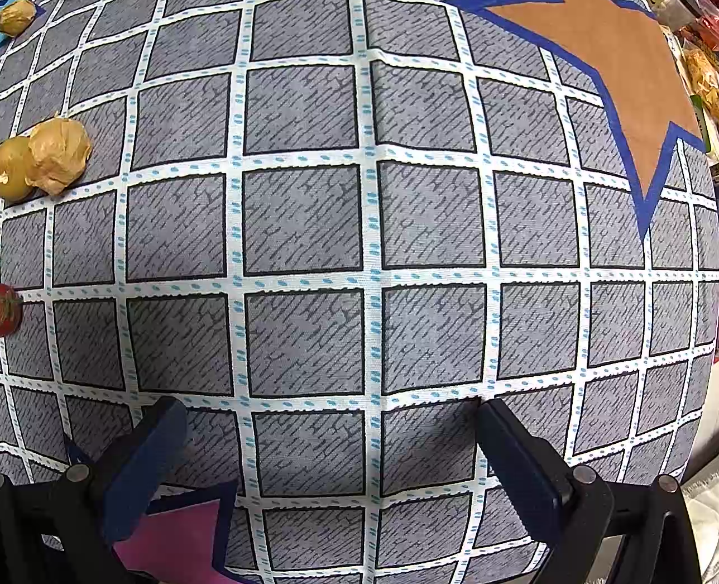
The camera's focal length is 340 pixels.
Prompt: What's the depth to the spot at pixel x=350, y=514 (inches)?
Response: About 5.3 in

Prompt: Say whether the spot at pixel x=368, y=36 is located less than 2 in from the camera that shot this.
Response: No

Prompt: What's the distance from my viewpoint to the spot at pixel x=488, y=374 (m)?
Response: About 0.134 m

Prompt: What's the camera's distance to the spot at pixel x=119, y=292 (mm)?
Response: About 119 mm

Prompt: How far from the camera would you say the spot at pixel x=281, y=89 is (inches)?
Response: About 4.7 in

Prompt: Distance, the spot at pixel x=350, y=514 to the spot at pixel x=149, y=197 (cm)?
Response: About 16.5 cm

